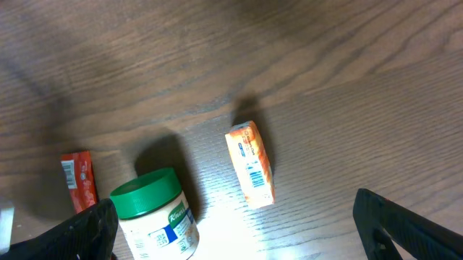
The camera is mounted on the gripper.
Question: Seen from in front of a backlit sign showing this photo, does the jar appear to the left or right of the red packet seen at (76, 162)?
Answer: right

Question: If the robot shifts sideways to the camera's right, does it go away from or toward the jar?
Answer: away from

Question: After spinning the image half a turn, is the red packet seen at (76, 162) on the left-hand side?
Answer: no

